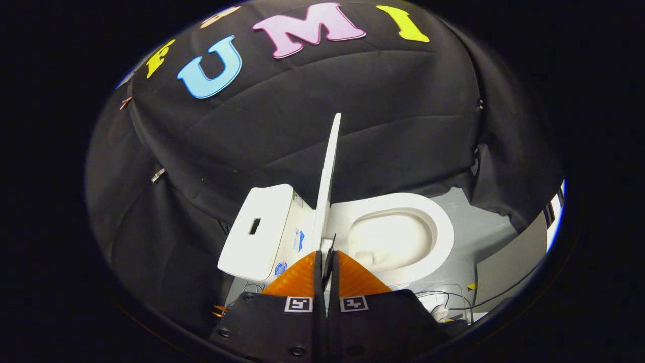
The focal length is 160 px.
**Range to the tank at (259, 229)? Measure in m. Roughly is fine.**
About 0.44 meters.

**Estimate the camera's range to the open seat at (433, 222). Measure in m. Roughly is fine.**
Close to 0.46 meters.

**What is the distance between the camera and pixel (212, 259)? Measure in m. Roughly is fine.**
Pixel (212, 259) sits about 0.98 meters away.

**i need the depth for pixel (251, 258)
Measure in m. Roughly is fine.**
Its depth is about 0.36 meters.

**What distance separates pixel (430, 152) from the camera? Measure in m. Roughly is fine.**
It's 0.72 meters away.

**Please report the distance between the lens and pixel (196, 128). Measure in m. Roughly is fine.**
Pixel (196, 128) sits about 0.57 meters away.

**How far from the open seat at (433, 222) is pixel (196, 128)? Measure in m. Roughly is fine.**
Somewhere around 1.10 meters.

